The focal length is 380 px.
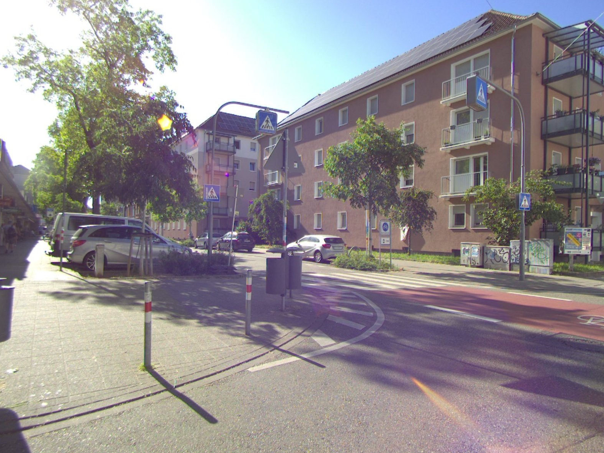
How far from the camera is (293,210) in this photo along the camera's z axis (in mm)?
37386

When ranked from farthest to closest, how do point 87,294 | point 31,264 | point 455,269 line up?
1. point 455,269
2. point 31,264
3. point 87,294

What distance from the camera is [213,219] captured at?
5249 centimetres

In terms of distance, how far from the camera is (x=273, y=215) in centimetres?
3539

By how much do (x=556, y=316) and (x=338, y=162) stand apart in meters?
11.9

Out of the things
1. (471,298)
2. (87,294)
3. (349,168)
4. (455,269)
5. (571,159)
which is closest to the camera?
(87,294)

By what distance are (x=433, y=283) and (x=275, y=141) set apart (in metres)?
7.03

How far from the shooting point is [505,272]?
15.3m

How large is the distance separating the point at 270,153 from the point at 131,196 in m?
5.22

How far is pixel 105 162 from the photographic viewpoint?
9.66 m

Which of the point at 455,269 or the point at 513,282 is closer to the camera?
the point at 513,282

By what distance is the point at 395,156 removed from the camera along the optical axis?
1606 centimetres

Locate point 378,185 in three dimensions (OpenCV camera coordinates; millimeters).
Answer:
(3604, -1871, 18095)

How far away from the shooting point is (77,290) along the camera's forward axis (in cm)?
757

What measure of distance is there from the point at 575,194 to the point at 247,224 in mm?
28690

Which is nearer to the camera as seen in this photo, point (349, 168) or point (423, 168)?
point (349, 168)

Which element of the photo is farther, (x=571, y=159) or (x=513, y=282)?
(x=571, y=159)

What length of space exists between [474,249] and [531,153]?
655 cm

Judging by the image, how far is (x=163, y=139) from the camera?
40.1ft

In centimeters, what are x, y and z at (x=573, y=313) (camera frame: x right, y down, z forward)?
(510, 158, 742)

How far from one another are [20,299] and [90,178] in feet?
19.2

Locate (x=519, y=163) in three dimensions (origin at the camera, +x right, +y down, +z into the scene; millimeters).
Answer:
(11299, -3128, 20414)

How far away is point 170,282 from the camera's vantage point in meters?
9.34
